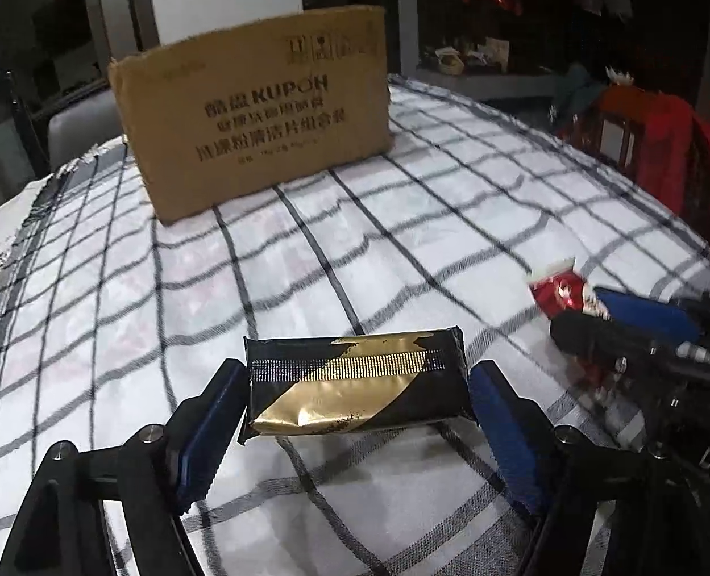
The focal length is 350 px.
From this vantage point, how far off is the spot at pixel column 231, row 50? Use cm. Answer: 20.2 cm
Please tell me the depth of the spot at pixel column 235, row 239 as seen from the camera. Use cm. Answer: 25.4 cm
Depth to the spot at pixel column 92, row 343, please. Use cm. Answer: 19.0 cm
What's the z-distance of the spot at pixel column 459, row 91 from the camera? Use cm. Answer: 204.3 cm
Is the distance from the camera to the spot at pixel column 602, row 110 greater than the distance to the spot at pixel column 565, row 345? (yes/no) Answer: yes
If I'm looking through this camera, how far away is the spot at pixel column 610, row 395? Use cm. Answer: 14.1 cm
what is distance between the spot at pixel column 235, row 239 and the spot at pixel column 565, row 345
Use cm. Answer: 22.9 cm
